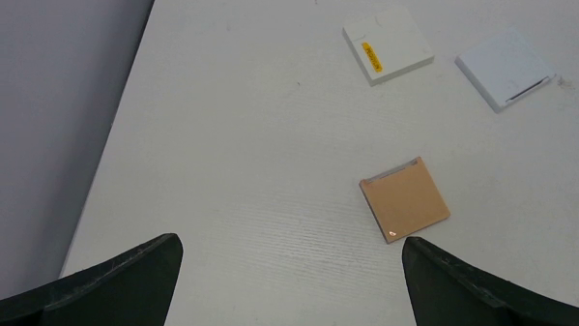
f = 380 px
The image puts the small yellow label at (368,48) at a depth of 40.8 centimetres.
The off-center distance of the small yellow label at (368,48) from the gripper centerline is 7.3 centimetres to the right.
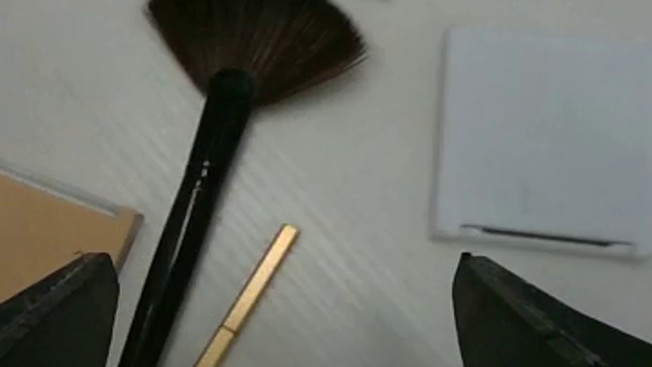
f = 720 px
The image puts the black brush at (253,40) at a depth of 24.8 centimetres.
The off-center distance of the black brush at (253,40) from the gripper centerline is 1.0 centimetres to the left.
